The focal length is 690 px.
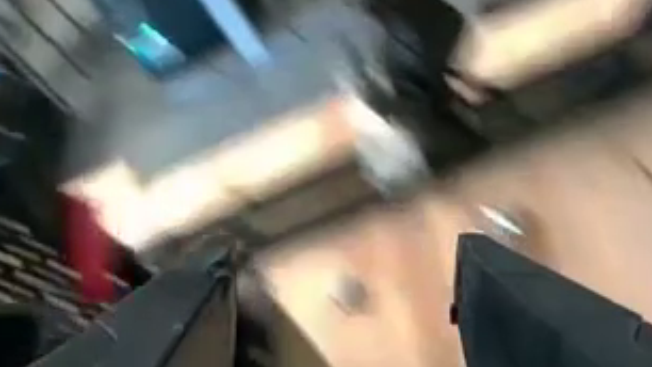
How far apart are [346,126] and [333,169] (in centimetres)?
6.0

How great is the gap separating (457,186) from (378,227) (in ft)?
0.277

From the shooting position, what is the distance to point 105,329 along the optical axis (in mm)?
73

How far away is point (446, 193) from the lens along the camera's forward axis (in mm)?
665

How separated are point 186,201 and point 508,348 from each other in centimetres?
74.2

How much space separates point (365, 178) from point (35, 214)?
1.275 feet

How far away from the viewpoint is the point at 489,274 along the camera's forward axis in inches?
3.63

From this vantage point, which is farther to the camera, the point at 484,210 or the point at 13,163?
the point at 484,210

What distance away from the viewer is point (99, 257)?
1.273 feet

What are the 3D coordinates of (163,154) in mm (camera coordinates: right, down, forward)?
(-555, -100, 2320)

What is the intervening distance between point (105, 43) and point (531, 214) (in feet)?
8.695

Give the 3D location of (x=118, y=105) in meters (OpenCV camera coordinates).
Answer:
(-0.812, -0.305, 2.644)

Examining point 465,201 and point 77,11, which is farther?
point 77,11

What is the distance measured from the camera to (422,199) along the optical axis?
0.673 meters

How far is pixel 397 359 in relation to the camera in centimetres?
58.5

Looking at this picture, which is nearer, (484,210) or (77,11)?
(484,210)

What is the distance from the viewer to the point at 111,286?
0.395m

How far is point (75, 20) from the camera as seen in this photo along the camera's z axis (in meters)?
3.009

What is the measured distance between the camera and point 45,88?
9.186 feet

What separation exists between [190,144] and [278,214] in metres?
1.631

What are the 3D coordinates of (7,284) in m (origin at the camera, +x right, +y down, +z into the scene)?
(-0.157, 0.050, 0.334)

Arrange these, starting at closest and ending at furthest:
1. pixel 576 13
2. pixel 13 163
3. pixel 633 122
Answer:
1. pixel 13 163
2. pixel 633 122
3. pixel 576 13

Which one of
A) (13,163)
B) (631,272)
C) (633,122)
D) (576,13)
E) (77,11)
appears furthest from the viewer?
(77,11)
